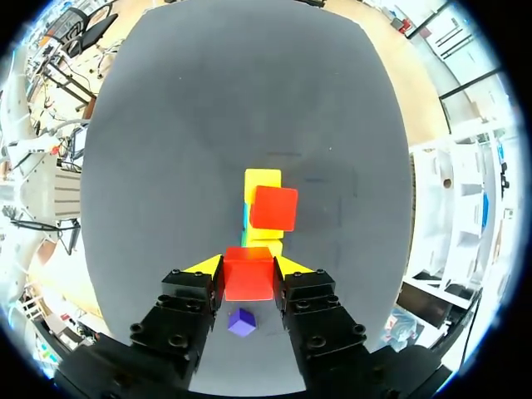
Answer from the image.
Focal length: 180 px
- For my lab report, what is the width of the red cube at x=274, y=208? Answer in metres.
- ~0.031 m
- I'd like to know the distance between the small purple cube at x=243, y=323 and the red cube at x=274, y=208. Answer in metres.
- ~0.195 m
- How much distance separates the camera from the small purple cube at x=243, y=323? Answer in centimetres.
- ~19.9 cm
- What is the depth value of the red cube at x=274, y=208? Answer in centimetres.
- ~11.8 cm
